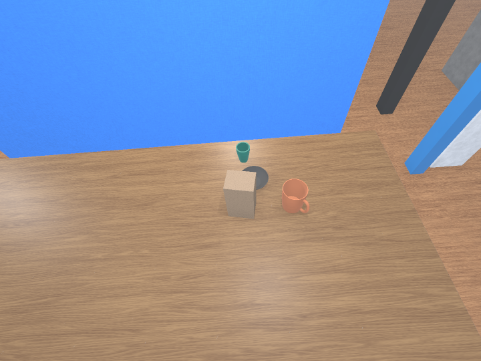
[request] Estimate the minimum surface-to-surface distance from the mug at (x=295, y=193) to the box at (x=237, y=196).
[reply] Approximately 0.086 metres.
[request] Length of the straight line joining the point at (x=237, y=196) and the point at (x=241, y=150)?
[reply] Approximately 0.296 metres.
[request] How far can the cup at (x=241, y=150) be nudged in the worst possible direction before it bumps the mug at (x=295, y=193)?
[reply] Approximately 0.207 metres.
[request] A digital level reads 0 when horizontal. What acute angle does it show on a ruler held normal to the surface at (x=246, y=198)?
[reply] Approximately 0 deg.
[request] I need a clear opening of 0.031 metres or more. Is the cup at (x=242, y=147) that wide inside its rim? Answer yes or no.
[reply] Yes.
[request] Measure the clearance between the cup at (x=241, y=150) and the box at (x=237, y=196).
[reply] Approximately 0.161 metres.
